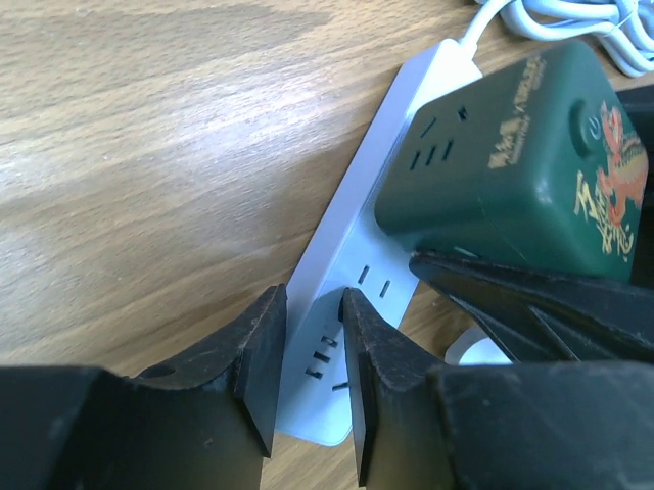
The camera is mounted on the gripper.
1. If a divider is placed between the power strip and the dark green cube plug, on which side of it in the image does the dark green cube plug end up, right or left?
(A) right
(B) left
A
2. With two side-by-side cameras at this spot, which would have the smaller pixel offset between views: the power strip or the dark green cube plug?
(A) the dark green cube plug
(B) the power strip
B
3. After swapping the positions of the dark green cube plug and the power strip in an editor, which side of the dark green cube plug is the power strip on, right or left?
(A) left
(B) right
B
4. Does the dark green cube plug fall short of being as far from the camera as the power strip?
(A) yes
(B) no
A
5. If objects in the photo were listed from top to bottom, which of the dark green cube plug or the power strip would come earlier?
(A) the dark green cube plug
(B) the power strip
A
